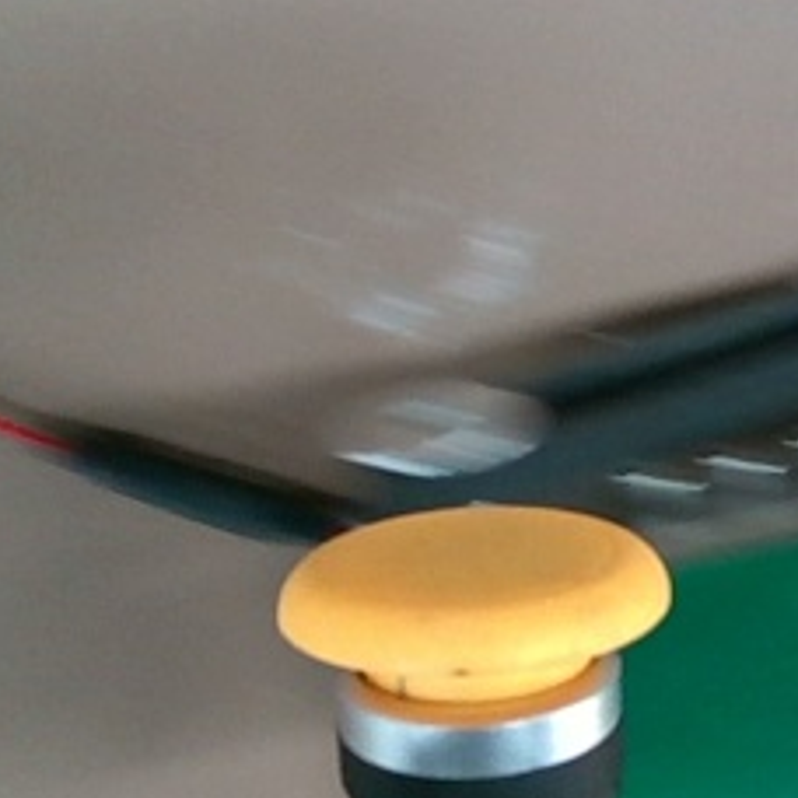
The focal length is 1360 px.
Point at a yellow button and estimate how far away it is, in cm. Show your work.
Pixel: (477, 603)
Edges: (281, 605), (666, 605)
Size in pixels = 666 - 281 = 385 px
True size ≈ 3.9 cm
Distance from the camera = focal length * true size / size in pixels = 1360 * 3.9 / 385 = 13.8 cm
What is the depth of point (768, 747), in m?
0.235
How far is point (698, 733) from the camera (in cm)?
23.2
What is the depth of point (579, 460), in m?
0.216
